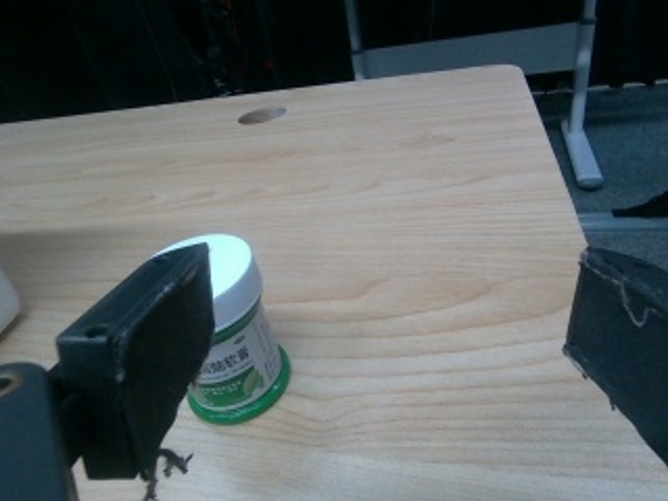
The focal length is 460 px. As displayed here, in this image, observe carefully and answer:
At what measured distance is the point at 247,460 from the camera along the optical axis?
146 millimetres

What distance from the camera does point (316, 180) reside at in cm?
30.6

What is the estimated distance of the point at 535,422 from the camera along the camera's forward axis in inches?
5.42

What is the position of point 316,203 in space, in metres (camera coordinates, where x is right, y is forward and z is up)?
(-0.011, 0.280, 0.029)

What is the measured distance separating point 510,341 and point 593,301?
8.5 centimetres

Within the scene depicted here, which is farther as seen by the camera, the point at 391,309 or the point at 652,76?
the point at 652,76

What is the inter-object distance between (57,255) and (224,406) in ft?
0.63

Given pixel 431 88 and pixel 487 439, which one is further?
pixel 431 88

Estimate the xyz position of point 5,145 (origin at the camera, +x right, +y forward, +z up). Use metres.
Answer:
(-0.387, 0.541, 0.124)

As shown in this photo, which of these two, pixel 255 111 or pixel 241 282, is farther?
pixel 255 111

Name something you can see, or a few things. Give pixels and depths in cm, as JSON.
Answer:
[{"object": "bottle", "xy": [241, 362], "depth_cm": 15.0}]

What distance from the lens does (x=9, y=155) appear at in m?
0.50

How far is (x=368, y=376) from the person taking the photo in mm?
164

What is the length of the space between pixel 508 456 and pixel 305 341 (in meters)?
0.09

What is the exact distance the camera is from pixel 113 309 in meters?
0.07

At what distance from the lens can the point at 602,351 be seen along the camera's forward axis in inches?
3.31

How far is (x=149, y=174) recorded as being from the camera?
0.37 m

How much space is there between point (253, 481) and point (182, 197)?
230 mm
